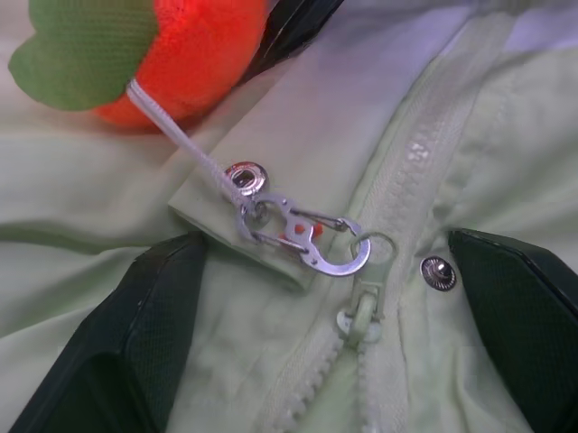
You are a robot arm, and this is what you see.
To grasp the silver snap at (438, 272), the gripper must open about 1.0 centimeters.
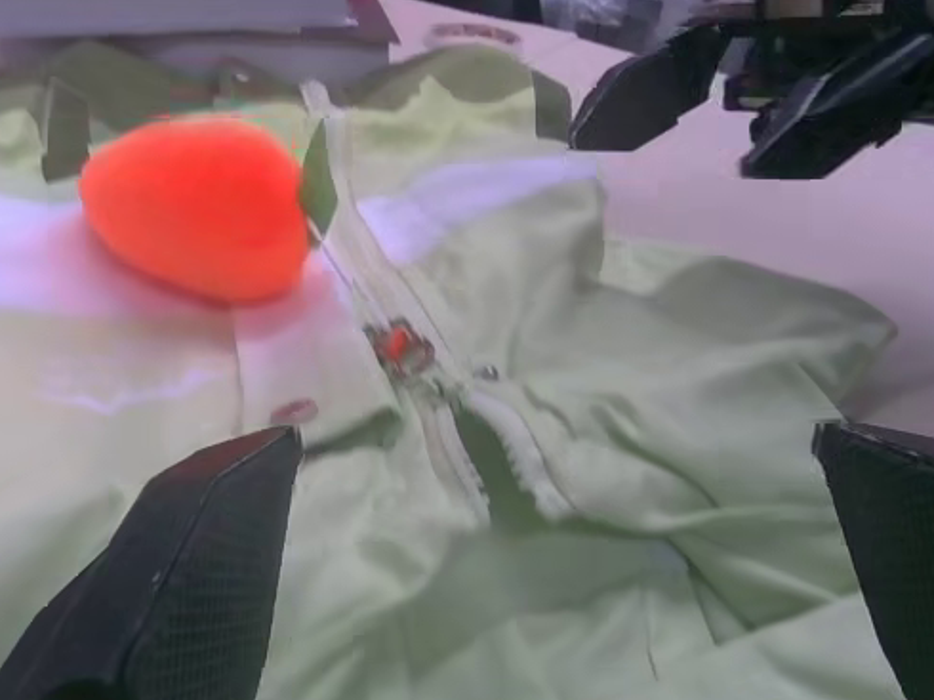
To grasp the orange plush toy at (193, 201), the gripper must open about 7.1 centimeters.
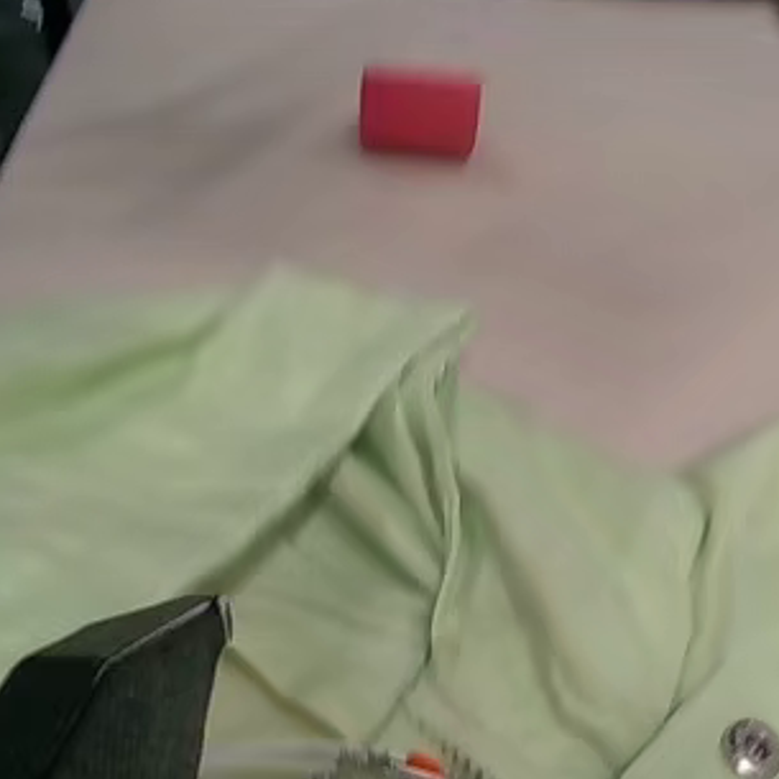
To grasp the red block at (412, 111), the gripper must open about 3.2 centimeters.
